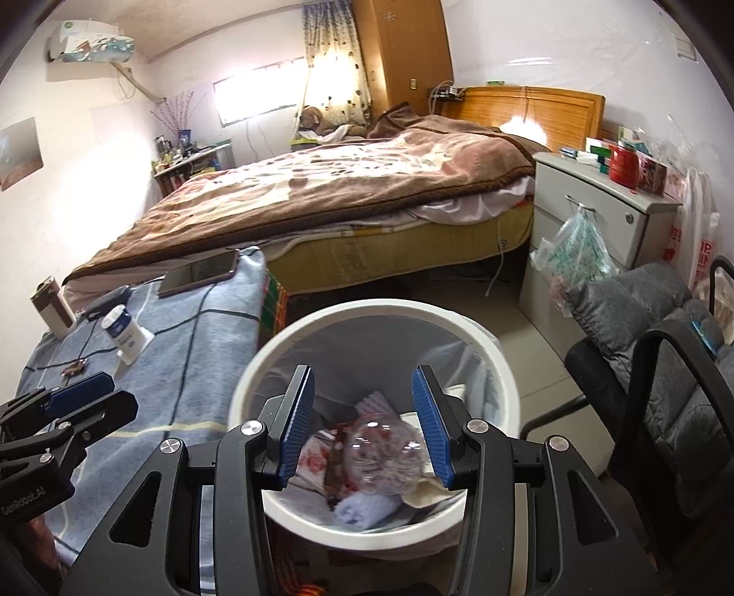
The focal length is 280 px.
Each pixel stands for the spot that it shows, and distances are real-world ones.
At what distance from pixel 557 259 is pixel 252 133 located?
9.223 feet

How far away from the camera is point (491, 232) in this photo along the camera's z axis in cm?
77.1

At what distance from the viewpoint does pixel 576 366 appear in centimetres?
32.5

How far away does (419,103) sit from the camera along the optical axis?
1.689 meters

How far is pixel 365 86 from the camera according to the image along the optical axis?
207.3cm

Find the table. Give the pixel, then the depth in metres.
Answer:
(193, 367), 0.260 metres

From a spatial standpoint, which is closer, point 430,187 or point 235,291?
point 235,291

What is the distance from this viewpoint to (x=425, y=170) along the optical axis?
98.8cm

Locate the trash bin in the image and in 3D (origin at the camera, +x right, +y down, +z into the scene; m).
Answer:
[500,362], at (0.120, 0.050, 0.216)

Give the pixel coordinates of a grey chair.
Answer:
(652, 330)

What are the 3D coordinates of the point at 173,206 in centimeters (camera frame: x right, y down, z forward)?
(-95.4, -50.0, 116.0)

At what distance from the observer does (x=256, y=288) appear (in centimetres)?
38.0

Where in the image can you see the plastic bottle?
(386, 459)

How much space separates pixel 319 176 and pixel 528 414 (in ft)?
3.685

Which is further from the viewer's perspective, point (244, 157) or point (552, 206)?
point (244, 157)

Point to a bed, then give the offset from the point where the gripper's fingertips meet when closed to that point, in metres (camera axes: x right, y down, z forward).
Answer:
[344,184], offset (-0.051, -0.446, 0.773)

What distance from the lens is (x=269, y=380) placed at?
26.4 cm

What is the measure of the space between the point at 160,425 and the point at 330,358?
0.202 metres

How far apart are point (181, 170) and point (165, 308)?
254.8cm

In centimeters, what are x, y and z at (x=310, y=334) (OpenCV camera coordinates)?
(-5.2, 3.2, 29.8)

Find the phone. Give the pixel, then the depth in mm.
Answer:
(200, 273), 422 mm

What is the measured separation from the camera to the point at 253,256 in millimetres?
449

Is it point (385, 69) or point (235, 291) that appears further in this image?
point (385, 69)
